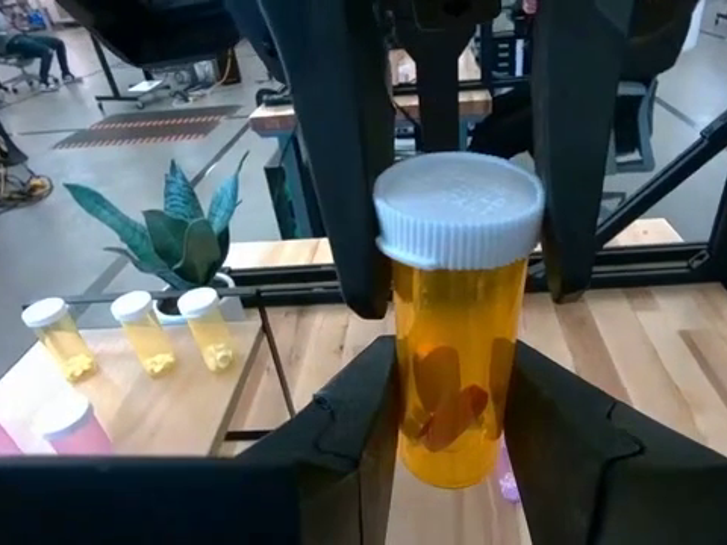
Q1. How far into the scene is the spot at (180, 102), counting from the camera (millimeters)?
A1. 5359 millimeters

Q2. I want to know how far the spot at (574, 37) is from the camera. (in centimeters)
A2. 8.0 centimeters

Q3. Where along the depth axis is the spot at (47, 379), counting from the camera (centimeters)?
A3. 40.3 centimeters

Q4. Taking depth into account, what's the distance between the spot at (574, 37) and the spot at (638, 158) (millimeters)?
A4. 2233 millimeters

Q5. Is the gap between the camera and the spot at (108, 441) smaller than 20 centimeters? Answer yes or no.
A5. No

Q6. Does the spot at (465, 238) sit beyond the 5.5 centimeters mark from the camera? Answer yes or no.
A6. Yes

